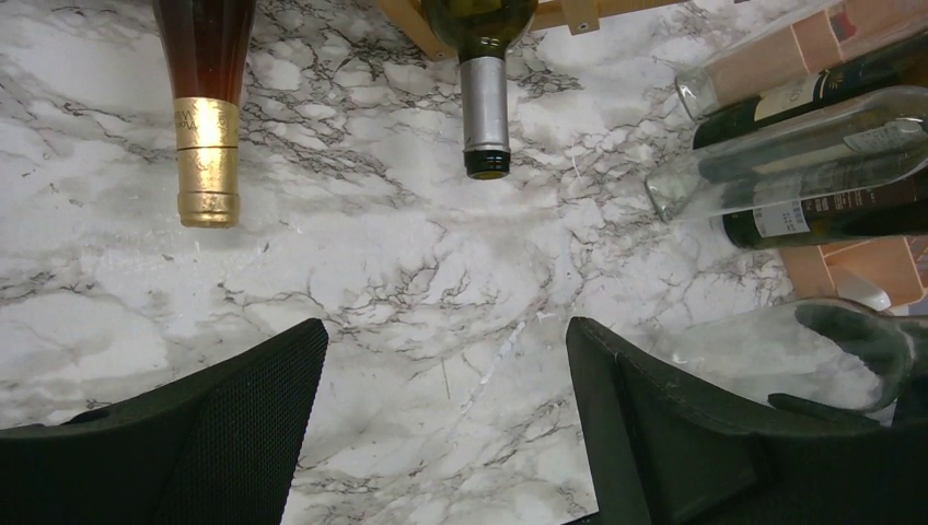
Which side of the dark bottle at (x=894, y=66), right or left from the camera's view, is farther from the wine bottle at (x=204, y=26) for a hand to reach in? Right.
If you traced a finger across the picture starting from its left side, would it hit the wine bottle at (x=204, y=26) after the dark bottle at (x=894, y=66)? No.
For an observer way out past the dark bottle at (x=894, y=66) and the wine bottle at (x=204, y=26), facing the camera, which would be the foreground object, the dark bottle at (x=894, y=66) or the wine bottle at (x=204, y=26)? The dark bottle.
Of the statements the dark bottle at (x=894, y=66) is nearer or the wine bottle at (x=204, y=26) is nearer, regarding closeness to the lens, which one holds? The wine bottle is nearer.
